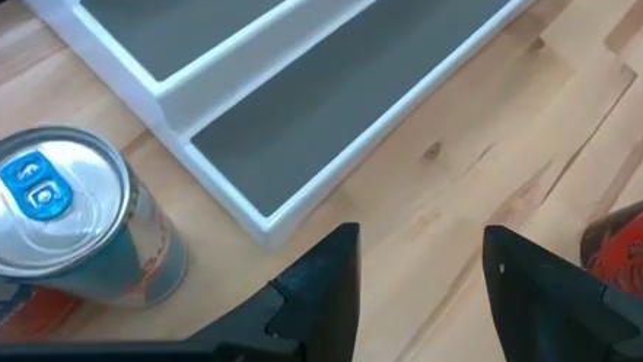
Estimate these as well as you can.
How far back from the lens is the blue can? (in cm) Answer: Roughly 15.1 centimeters.
Relative to my fingertips, how far to the side is the blue can? (in cm) Answer: 11.3 centimeters left.
